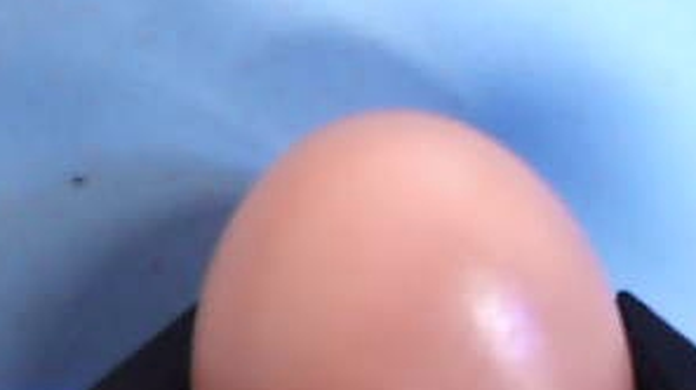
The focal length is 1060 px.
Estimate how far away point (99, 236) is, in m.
0.135
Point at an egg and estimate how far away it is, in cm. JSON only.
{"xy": [415, 372], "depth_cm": 8.7}
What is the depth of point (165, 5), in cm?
13.8
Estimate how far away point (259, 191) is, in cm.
10.5
